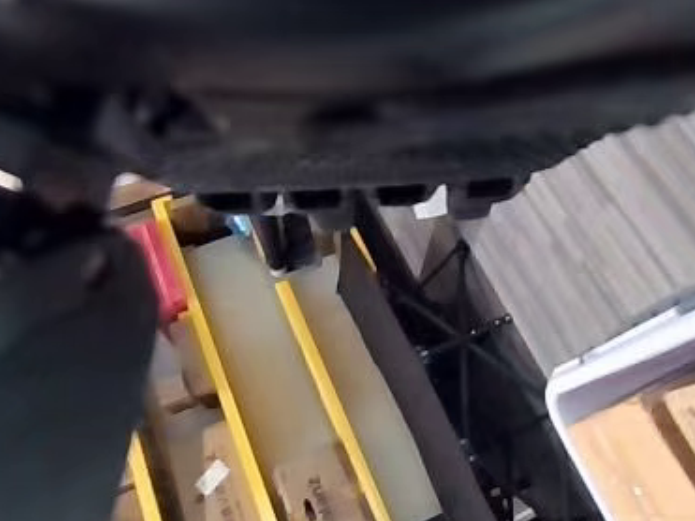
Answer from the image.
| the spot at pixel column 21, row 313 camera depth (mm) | 47 |
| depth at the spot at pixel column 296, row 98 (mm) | 56 |
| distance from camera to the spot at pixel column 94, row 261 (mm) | 55 |
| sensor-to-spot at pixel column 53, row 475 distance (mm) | 53 |
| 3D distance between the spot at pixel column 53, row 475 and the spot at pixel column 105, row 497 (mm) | 11 |
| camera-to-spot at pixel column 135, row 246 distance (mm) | 63 |
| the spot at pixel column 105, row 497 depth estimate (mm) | 61 |
